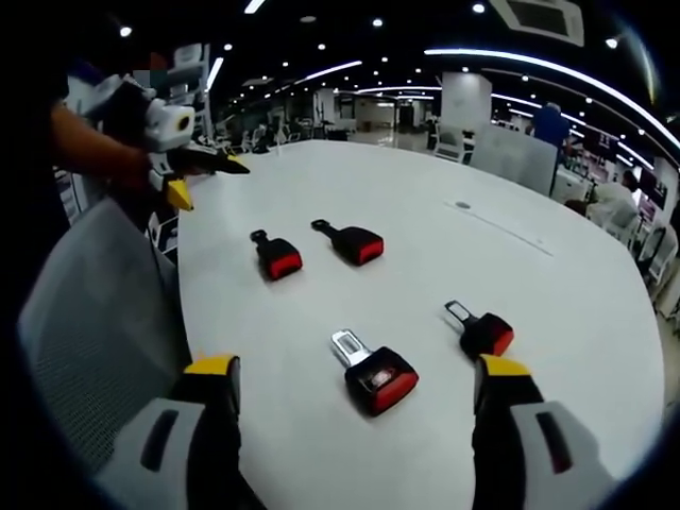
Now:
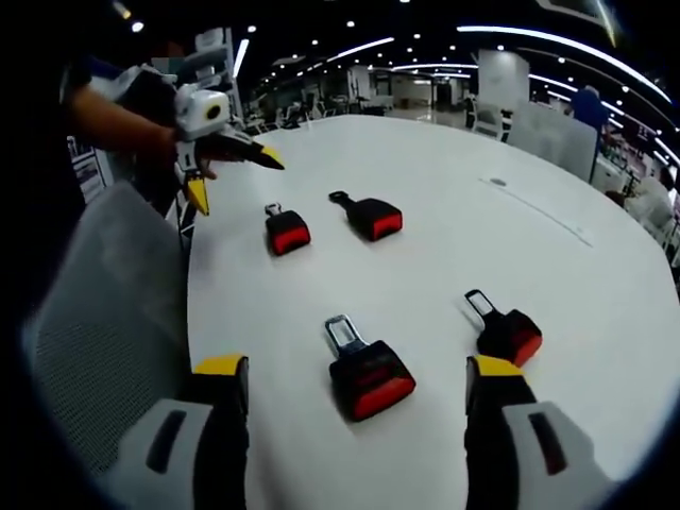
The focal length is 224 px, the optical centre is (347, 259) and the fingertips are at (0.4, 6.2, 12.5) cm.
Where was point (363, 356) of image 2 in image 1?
[372, 360]
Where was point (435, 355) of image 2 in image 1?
[426, 356]
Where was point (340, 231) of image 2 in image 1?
[327, 256]
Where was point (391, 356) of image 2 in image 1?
[396, 357]
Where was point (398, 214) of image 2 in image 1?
[380, 240]
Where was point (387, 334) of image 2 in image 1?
[386, 341]
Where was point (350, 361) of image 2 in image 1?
[362, 366]
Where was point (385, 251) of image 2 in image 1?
[370, 273]
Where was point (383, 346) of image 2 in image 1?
[387, 351]
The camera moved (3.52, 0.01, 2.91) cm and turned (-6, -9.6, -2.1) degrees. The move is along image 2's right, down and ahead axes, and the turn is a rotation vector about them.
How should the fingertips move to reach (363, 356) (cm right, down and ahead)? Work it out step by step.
In image 1: (372, 360)
Lens distortion: small
With the camera's turn undone = (372, 360) rotated by (6, 9.6, 2.1) degrees = (406, 337)
Disparity in x = 406 - 363 = 43 px
Pixels from centre = 406 - 347 = 59 px
Depth = (focal length · move right - pixels from centre · move ahead) / disparity = (224 · 3.52 - 59 · 2.91) / 43 = (788.48 - 171.69) / 43 = 616.79 / 43 = 14.3 cm
Right of the camera ≈ 1.1 cm
Down from the camera ≈ 6.6 cm
From the fingertips = (right, down, depth) - fingertips = (1.1, 6.6, 14.3) - (0.4, 6.2, 12.5) = (0.7, 0.4, 1.8) cm
Between the fingers? no
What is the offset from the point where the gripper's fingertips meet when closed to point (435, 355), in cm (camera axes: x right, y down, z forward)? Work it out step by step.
In image 1: (426, 356)
Lens distortion: noticeable, but triangulation still works here
With the camera's turn undone = (426, 356) rotated by (6, 9.6, 2.1) degrees = (463, 339)
Disparity in x = 463 - 435 = 28 px
Pixels from centre = 463 - 347 = 116 px
Depth = (focal length · move right - pixels from centre · move ahead) / disparity = (224 · 3.52 - 116 · 2.91) / 28 = (788.48 - 337.56) / 28 = 450.92 / 28 = 16.1 cm
Right of the camera ≈ 7.1 cm
Down from the camera ≈ 7.8 cm
From the fingertips = (right, down, depth) - fingertips = (7.1, 7.8, 16.1) - (0.4, 6.2, 12.5) = (6.7, 1.6, 3.6) cm
Between the fingers? no
